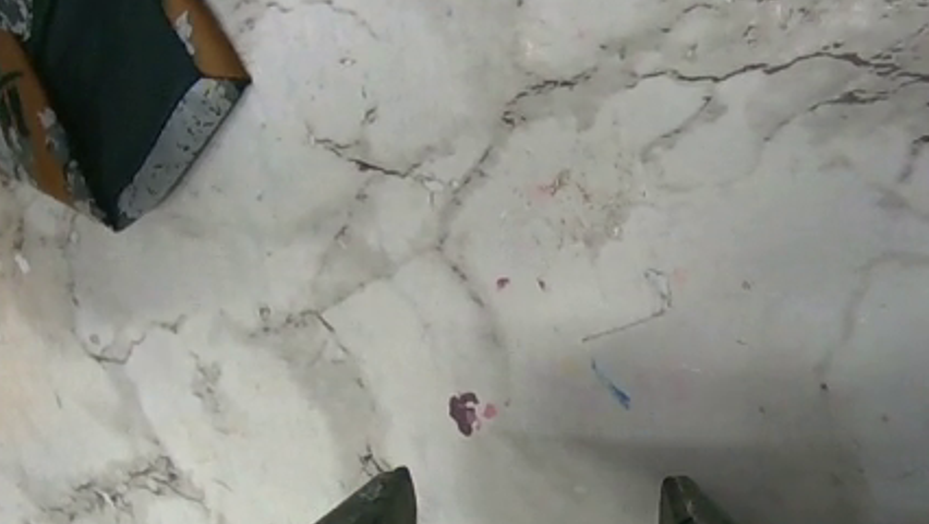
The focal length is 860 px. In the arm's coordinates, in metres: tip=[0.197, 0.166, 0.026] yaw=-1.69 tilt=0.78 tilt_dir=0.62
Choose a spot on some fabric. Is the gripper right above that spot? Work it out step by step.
Fabric: at (44, 49)
Spot straight below the gripper: (582, 464)
Error right in the image ≈ -0.141 m
Error up in the image ≈ 0.080 m
Image right, in the arm's axes = (cos(yaw), sin(yaw)) = (cos(-1.69), sin(-1.69)) = (-0.119, -0.993)
Image up, in the arm's axes = (-sin(yaw), cos(yaw)) = (0.993, -0.119)
Move = error right × image right + error up × image up = -0.141 × (-0.119, -0.993) + 0.080 × (0.993, -0.119) = (0.096, 0.130) m
New position = tip + move = (0.197, 0.166) + (0.096, 0.130) = (0.293, 0.296) m
Distance to move = √(0.096² + 0.130²) = 0.162 m
Lined up (within 0.02 m)? 0.162 ≥ 0.02, so no
